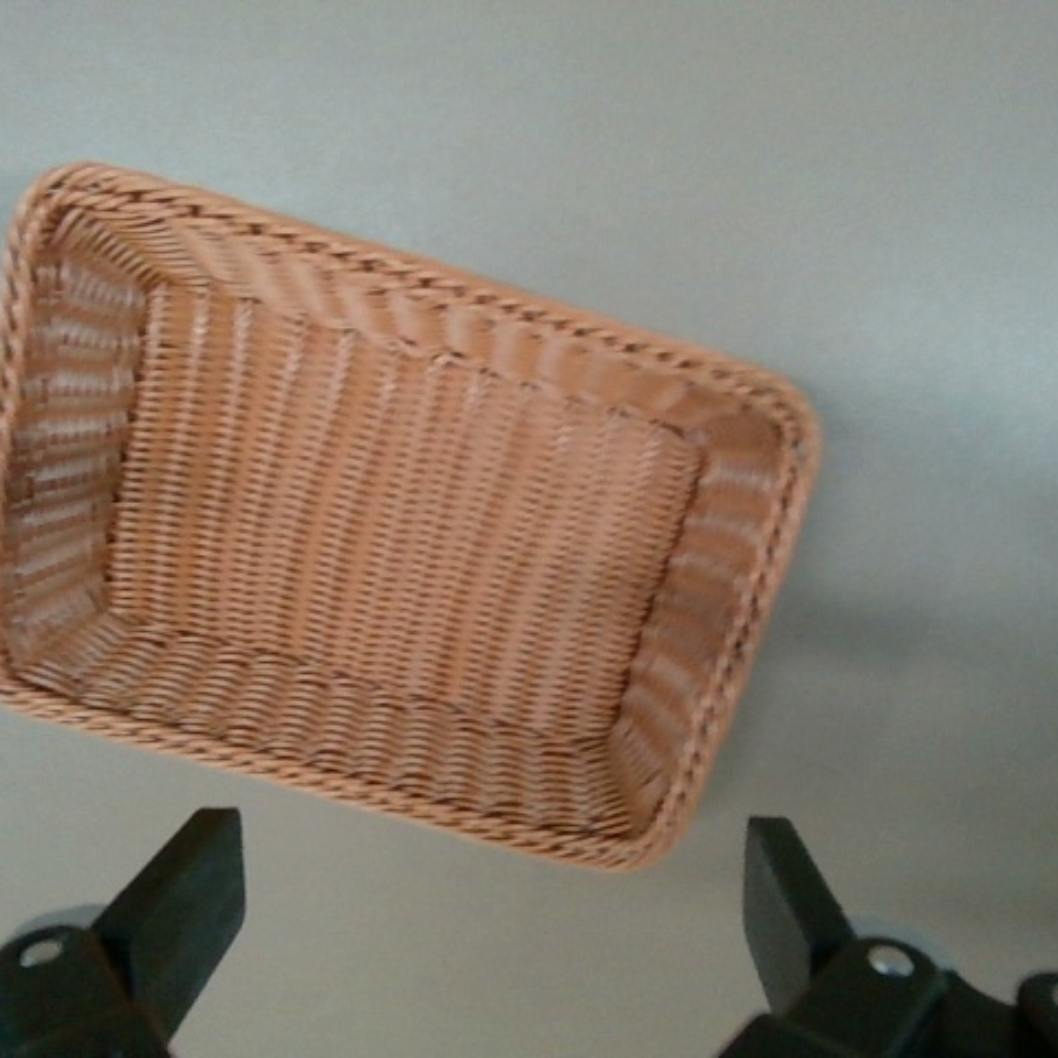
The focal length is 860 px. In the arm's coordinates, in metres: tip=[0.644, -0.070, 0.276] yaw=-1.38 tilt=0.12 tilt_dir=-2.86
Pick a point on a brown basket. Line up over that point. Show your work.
Brown basket: at (349, 519)
Spot straight below the gripper: (522, 549)
Gap right in the picture ≈ -0.086 m
Gap up in the picture ≈ 0.017 m
Picture right, in the arm's axes = (cos(yaw), sin(yaw)) = (cos(-1.38), sin(-1.38)) = (0.190, -0.982)
Picture up, in the arm's axes = (-sin(yaw), cos(yaw)) = (0.982, 0.190)
Move = gap right × picture right + gap up × picture up = -0.086 × (0.190, -0.982) + 0.017 × (0.982, 0.190) = (0.000, 0.088) m
Goal = tip + move = (0.644, -0.070) + (0.000, 0.088) = (0.644, 0.018) m
Length of the move = √(0.000² + 0.088²) = 0.088 m
Lined up before moving (within 0.02 m)? 0.088 ≥ 0.02, so no
